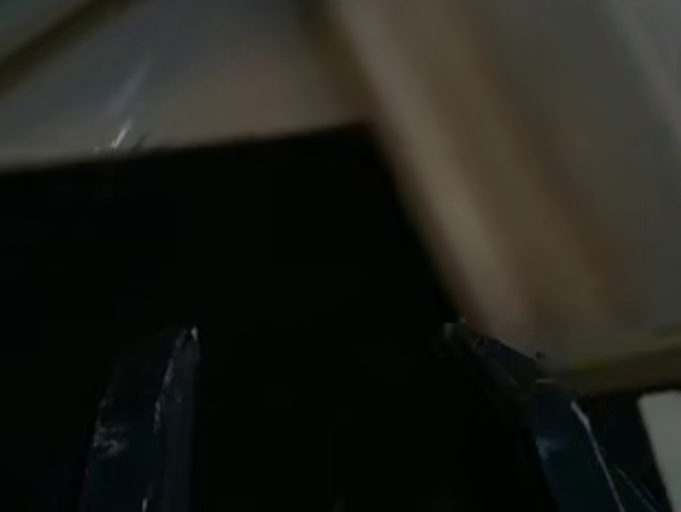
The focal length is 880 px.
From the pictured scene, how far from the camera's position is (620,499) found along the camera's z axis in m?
0.080

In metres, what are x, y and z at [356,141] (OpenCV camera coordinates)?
(0.014, -0.101, 0.783)

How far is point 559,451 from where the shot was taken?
0.275 feet

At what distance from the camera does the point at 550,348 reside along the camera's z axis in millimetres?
765

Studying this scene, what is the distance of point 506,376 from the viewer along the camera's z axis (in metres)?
0.097

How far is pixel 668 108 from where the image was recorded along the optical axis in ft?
1.843

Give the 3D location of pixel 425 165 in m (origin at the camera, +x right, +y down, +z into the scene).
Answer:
(0.074, -0.079, 0.784)

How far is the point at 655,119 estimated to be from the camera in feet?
1.877

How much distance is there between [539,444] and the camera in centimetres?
8.4

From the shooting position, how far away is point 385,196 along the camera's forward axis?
0.777m

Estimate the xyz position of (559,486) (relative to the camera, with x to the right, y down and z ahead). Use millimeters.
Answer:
(20, 21, 81)

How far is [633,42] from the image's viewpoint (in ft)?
1.851
